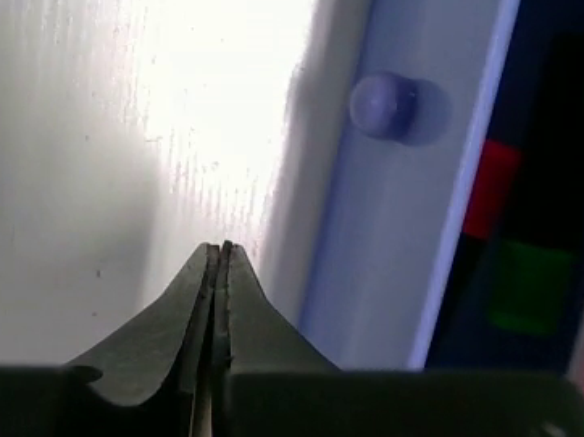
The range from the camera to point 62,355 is 0.21 meters.
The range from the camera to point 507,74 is 0.23 meters.
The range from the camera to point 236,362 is 0.08 meters.
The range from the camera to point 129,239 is 0.21 meters.
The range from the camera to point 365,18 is 0.21 meters.
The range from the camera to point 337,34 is 0.21 meters.
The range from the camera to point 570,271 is 0.23 meters.
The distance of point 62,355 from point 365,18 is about 0.15 meters.
